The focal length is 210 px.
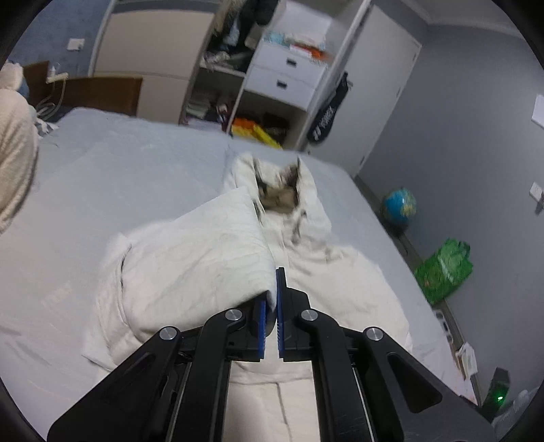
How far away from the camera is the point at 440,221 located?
48.37 inches

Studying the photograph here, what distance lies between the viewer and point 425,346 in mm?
338

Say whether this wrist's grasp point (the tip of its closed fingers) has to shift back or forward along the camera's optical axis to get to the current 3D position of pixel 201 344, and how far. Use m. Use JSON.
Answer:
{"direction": "back", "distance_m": 0.073}

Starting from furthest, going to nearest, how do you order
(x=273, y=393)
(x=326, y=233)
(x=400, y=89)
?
(x=400, y=89), (x=326, y=233), (x=273, y=393)

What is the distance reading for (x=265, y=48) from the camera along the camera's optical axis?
3.432 ft

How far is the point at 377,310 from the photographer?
33.1cm

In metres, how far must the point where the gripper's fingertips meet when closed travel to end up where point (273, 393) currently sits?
0.196

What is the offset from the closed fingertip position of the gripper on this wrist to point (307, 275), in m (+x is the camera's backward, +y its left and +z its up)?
(-0.232, -0.063, -0.058)

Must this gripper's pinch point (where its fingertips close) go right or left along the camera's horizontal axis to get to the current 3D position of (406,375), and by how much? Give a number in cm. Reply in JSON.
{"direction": "right", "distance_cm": 4.3}

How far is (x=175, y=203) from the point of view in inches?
17.34

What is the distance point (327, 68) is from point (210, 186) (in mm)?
1287

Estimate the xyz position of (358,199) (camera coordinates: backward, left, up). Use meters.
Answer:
(-0.844, -0.369, 0.103)

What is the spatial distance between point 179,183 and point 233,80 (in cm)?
142.1

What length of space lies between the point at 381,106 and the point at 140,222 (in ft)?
7.792

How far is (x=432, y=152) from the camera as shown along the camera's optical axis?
133.9cm

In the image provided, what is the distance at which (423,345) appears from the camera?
0.340 metres

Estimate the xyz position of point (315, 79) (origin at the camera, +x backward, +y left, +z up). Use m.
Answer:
(-1.211, -0.307, 1.024)

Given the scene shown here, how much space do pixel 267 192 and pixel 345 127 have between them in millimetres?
1824

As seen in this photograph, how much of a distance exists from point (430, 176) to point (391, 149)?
620 mm

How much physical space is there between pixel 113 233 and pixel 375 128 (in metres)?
2.428

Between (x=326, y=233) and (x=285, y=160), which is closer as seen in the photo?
(x=326, y=233)

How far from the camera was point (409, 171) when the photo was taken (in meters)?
1.588

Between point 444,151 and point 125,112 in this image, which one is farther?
point 444,151

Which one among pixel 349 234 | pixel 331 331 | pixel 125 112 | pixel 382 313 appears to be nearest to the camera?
pixel 331 331

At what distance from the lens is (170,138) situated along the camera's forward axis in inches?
26.69

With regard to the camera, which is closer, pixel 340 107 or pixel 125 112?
pixel 125 112

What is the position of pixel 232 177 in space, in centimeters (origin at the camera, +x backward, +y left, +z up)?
(-42.2, 8.3, 9.6)
